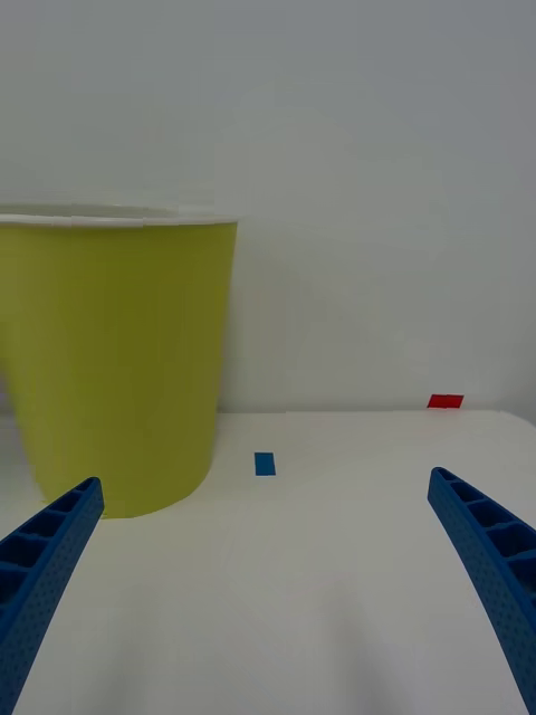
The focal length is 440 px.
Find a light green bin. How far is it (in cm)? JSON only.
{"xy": [117, 358], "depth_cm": 28.5}
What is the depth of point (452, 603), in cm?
28.5
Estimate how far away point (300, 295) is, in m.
0.473
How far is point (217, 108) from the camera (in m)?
0.397
